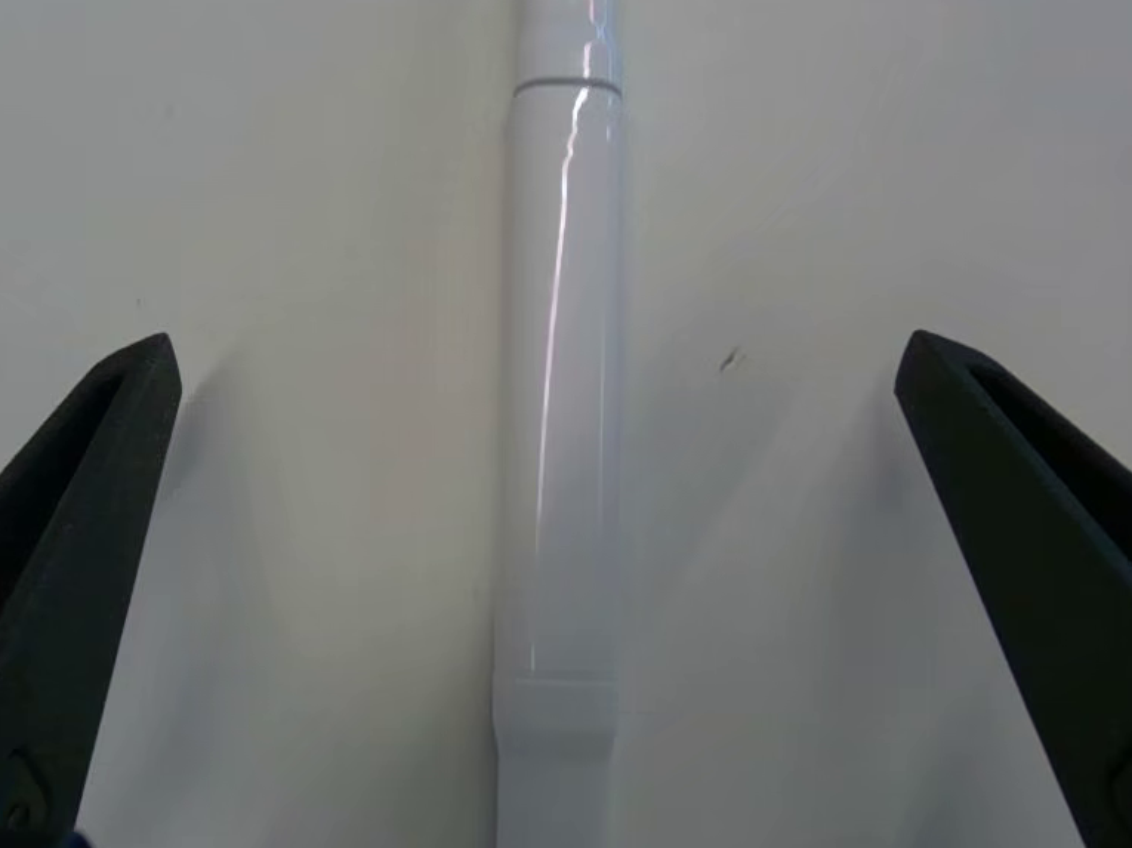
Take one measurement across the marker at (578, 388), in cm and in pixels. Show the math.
True span ≈ 1.6 cm
Edges: (505, 386), (619, 390)
Span in pixels = √((619 − 505)² + (390 − 386)²) = 114 px
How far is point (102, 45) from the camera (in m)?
0.153
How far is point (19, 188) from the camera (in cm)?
14.8
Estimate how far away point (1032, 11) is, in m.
0.149
